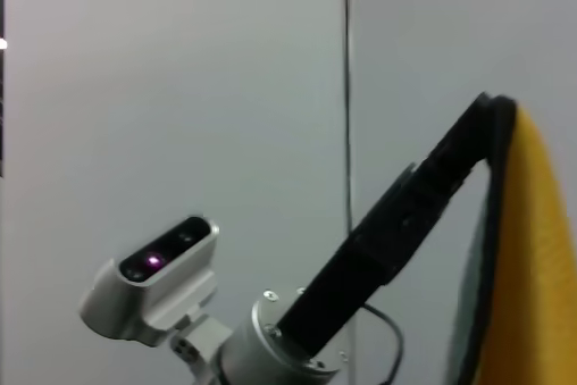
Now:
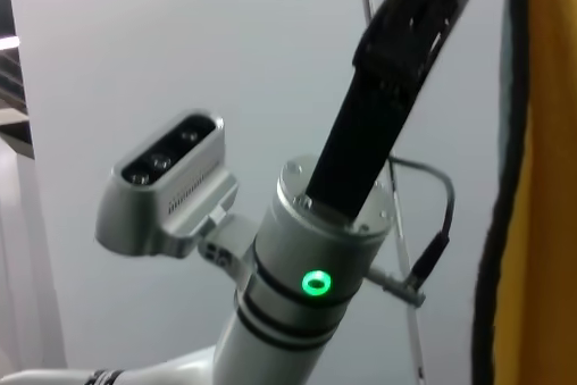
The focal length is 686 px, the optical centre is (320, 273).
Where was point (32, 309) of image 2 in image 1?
out of view
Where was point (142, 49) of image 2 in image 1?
[129, 102]
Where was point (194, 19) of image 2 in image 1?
[184, 83]
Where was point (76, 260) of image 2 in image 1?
[30, 295]
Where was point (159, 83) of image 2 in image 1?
[140, 137]
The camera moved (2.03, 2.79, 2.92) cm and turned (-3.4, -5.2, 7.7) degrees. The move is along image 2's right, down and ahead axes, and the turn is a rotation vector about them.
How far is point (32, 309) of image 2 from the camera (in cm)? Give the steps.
In image 1: out of view, so can't triangulate
Depth ≈ 176.8 cm
